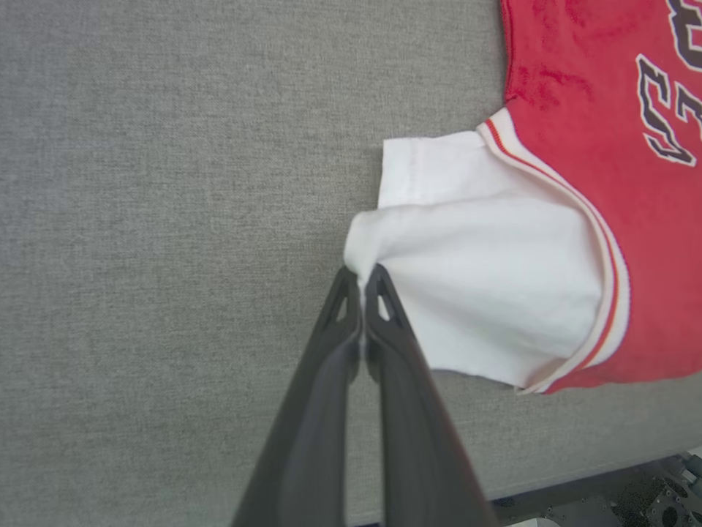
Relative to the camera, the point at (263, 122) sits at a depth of 0.152 meters.
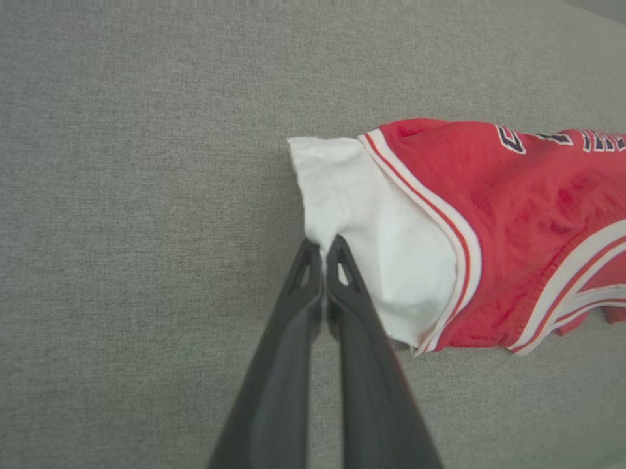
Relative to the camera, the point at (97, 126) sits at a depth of 0.165 meters.
